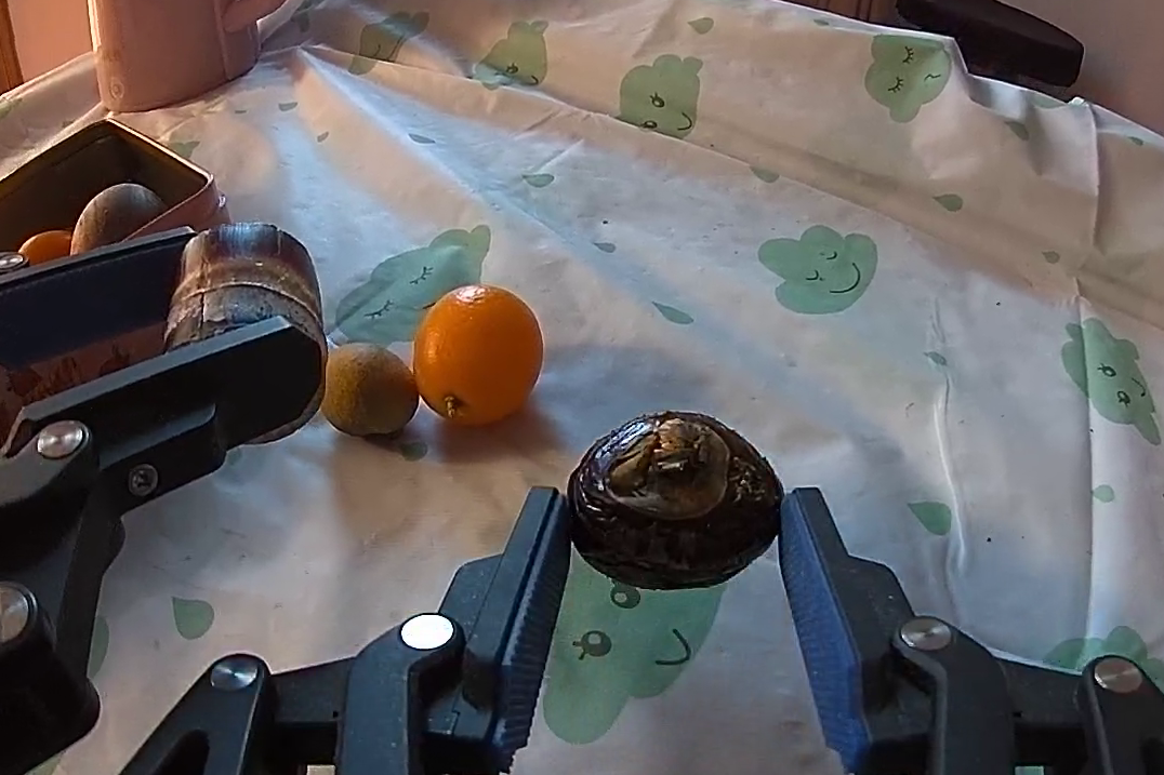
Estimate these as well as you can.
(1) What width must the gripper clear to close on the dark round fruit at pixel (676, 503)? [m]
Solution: Approximately 0.039 m
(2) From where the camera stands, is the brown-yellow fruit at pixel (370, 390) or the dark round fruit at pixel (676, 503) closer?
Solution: The dark round fruit
